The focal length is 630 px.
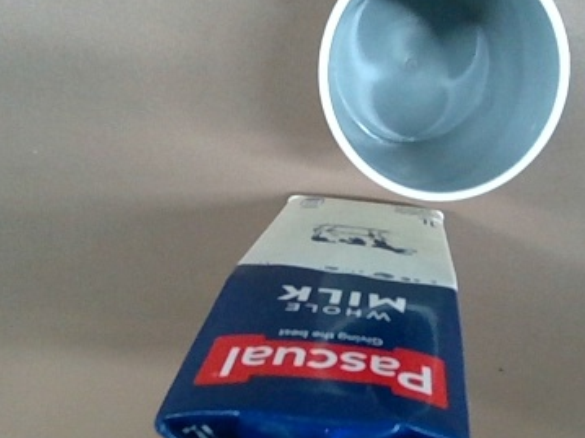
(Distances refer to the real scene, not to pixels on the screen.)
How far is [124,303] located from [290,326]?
7.80 inches

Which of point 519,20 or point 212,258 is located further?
point 212,258

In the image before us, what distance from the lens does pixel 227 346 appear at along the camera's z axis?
148 millimetres

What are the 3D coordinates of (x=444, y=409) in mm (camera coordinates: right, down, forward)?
(32, 40, 129)

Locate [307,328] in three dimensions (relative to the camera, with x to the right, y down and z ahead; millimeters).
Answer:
(4, 27, 155)

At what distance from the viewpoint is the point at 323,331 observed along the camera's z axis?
154 millimetres

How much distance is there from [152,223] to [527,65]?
19.0 centimetres

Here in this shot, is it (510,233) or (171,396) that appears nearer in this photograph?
(171,396)

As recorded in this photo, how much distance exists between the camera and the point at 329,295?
17.0 centimetres

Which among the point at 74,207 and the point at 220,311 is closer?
the point at 220,311

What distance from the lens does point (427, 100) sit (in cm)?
29.3

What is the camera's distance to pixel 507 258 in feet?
1.02

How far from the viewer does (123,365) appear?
34.3 cm

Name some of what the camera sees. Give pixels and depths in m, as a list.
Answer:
- cup [444,70]: 0.290 m
- dark-blue milk carton [323,363]: 0.141 m

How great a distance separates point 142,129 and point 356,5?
0.385ft

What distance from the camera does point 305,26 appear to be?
29.2 centimetres

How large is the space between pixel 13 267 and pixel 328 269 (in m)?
0.21

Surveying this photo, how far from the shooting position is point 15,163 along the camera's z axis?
319mm
